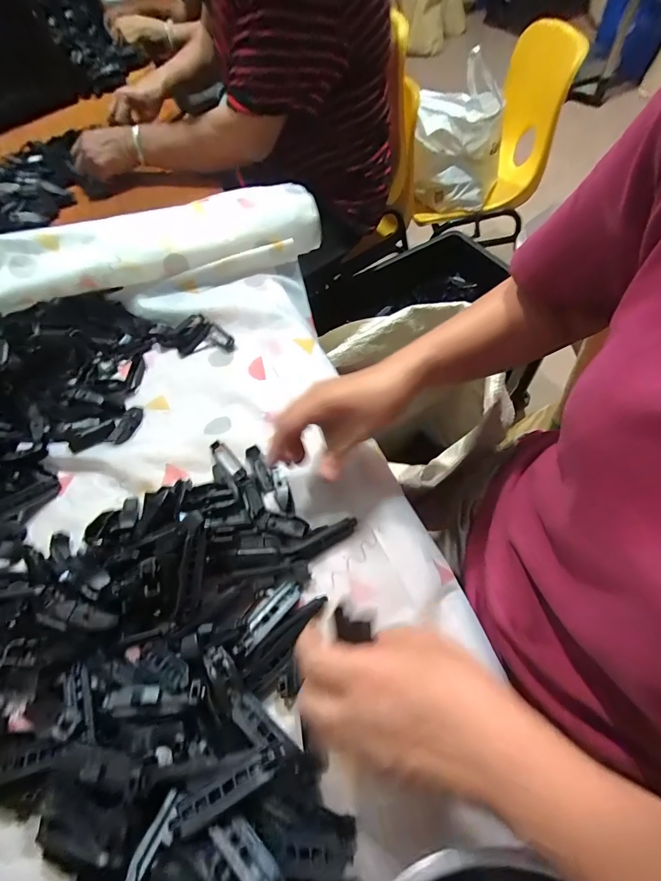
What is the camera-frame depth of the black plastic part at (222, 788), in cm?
25.2
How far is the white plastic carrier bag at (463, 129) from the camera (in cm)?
97.9
